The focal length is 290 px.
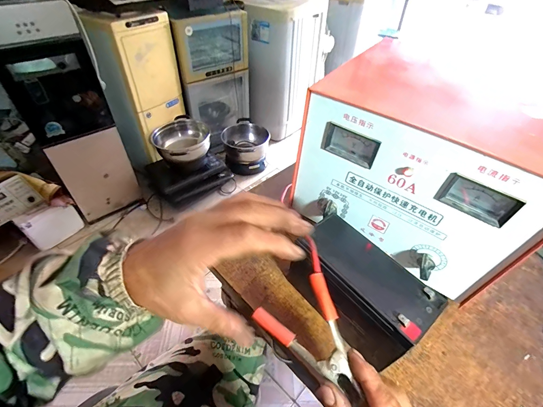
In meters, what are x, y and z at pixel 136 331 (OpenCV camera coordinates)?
(-0.124, 0.118, 0.264)

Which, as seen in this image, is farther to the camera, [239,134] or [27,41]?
[239,134]

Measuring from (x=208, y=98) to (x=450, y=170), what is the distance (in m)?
1.674

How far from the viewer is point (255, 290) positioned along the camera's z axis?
15.23 inches

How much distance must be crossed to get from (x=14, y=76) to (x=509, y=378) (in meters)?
1.496

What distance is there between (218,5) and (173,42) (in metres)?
0.320

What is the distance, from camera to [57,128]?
1.106m

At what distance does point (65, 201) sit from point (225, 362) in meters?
1.150

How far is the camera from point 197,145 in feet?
4.538

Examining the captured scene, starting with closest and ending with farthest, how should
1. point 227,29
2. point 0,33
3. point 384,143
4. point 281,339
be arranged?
point 281,339
point 384,143
point 0,33
point 227,29

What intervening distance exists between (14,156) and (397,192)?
164.4 centimetres

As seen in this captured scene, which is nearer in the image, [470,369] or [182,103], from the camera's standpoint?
[470,369]

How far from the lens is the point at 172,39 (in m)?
1.299

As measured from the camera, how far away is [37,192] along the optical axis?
3.941ft

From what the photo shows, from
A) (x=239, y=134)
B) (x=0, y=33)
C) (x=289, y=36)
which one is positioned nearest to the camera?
(x=0, y=33)

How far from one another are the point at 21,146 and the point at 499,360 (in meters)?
1.792

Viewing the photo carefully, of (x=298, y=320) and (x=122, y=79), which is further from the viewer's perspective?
(x=122, y=79)

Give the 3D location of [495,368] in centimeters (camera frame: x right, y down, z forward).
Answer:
(26.0, 19.2, 33.7)

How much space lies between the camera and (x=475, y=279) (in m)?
0.339

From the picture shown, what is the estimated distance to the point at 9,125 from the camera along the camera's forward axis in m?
1.356

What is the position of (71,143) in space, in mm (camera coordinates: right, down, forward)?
(-818, -246, 1183)

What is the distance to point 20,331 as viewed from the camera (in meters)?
0.263

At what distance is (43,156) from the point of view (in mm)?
1238
